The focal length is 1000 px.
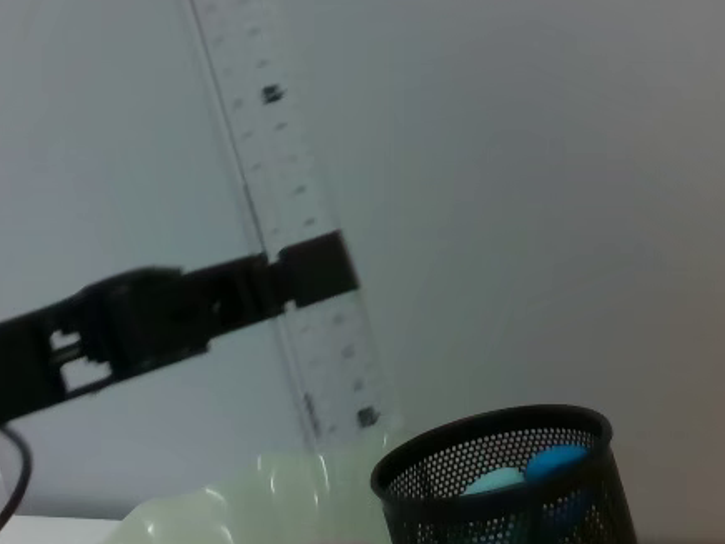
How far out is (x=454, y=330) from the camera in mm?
507

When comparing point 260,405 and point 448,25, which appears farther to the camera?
point 260,405

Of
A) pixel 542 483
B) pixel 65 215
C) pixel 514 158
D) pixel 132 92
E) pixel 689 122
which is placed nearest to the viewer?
pixel 542 483

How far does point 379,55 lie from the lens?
486 mm

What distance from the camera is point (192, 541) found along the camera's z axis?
0.530 meters

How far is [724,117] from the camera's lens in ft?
1.310

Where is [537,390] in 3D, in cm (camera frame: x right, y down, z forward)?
(8.3, 5.6, 48.7)

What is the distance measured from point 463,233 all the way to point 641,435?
121 mm

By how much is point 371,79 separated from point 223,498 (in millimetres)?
239

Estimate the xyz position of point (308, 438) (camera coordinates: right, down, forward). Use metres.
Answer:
(-0.032, 0.097, 0.594)

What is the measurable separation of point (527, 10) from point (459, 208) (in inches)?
3.91

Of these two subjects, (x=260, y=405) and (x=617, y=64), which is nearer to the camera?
(x=617, y=64)

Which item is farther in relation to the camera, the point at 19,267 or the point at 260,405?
the point at 19,267

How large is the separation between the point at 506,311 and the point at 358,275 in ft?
0.287

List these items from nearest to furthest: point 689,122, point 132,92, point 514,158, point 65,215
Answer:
1. point 689,122
2. point 514,158
3. point 132,92
4. point 65,215

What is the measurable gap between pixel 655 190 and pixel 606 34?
6.8 centimetres

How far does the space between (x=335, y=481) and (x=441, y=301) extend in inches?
4.81

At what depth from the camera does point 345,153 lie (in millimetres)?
517

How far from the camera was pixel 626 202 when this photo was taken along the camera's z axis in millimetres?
433

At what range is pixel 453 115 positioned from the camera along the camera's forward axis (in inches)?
18.54

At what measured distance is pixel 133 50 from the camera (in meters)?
0.595

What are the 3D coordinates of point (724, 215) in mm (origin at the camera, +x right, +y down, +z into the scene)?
(144, -23, 410)

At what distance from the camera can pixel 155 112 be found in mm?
599
